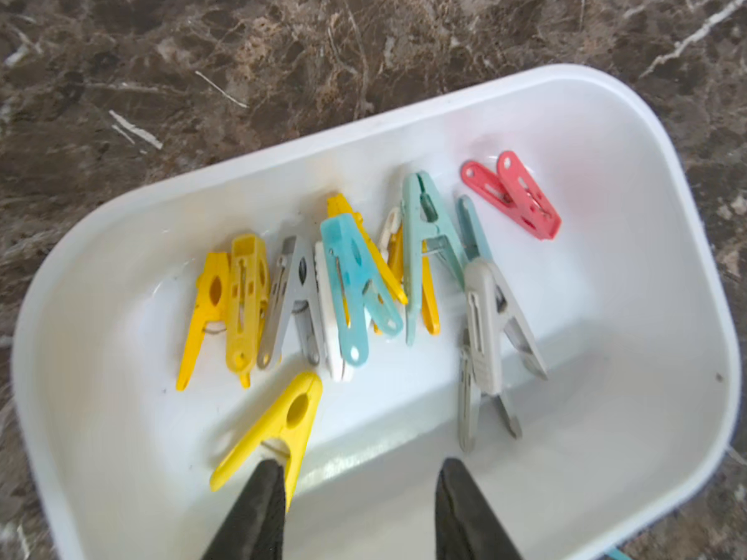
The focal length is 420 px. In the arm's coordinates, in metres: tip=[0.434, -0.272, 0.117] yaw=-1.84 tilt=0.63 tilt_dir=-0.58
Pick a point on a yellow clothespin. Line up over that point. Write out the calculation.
Yellow clothespin: at (277, 431)
Spot straight below the gripper: (314, 399)
Gap right in the picture ≈ -0.016 m
Gap up in the picture ≈ -0.011 m
Picture right, in the arm's axes = (cos(yaw), sin(yaw)) = (cos(-1.84), sin(-1.84)) = (-0.266, -0.964)
Picture up, in the arm's axes = (-sin(yaw), cos(yaw)) = (0.964, -0.266)
Move = gap right × picture right + gap up × picture up = -0.016 × (-0.266, -0.964) + (-0.011) × (0.964, -0.266) = (-0.006, 0.018) m
Goal = tip + move = (0.434, -0.272) + (-0.006, 0.018) = (0.428, -0.254) m
Distance to move = √((-0.006)² + 0.018²) = 0.019 m
Lined up to begin with (within 0.02 m)? 0.019 < 0.02, so yes
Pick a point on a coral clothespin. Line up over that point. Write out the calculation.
Coral clothespin: at (511, 195)
Spot straight below the gripper: (314, 399)
Gap right in the picture ≈ 0.092 m
Gap up in the picture ≈ 0.087 m
Picture right, in the arm's axes = (cos(yaw), sin(yaw)) = (cos(-1.84), sin(-1.84)) = (-0.266, -0.964)
Picture up, in the arm's axes = (-sin(yaw), cos(yaw)) = (0.964, -0.266)
Move = gap right × picture right + gap up × picture up = 0.092 × (-0.266, -0.964) + 0.087 × (0.964, -0.266) = (0.059, -0.112) m
Goal = tip + move = (0.434, -0.272) + (0.059, -0.112) = (0.493, -0.384) m
Distance to move = √(0.059² + (-0.112)²) = 0.127 m
Lined up to begin with (within 0.02 m)? 0.127 ≥ 0.02, so no
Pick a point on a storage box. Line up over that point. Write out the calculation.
Storage box: at (641, 185)
Spot straight below the gripper: (314, 399)
Gap right in the picture ≈ 0.135 m
Gap up in the picture ≈ 0.086 m
Picture right, in the arm's axes = (cos(yaw), sin(yaw)) = (cos(-1.84), sin(-1.84)) = (-0.266, -0.964)
Picture up, in the arm's axes = (-sin(yaw), cos(yaw)) = (0.964, -0.266)
Move = gap right × picture right + gap up × picture up = 0.135 × (-0.266, -0.964) + 0.086 × (0.964, -0.266) = (0.047, -0.153) m
Goal = tip + move = (0.434, -0.272) + (0.047, -0.153) = (0.481, -0.425) m
Distance to move = √(0.047² + (-0.153)²) = 0.160 m
Lined up to begin with (within 0.02 m)? 0.160 ≥ 0.02, so no
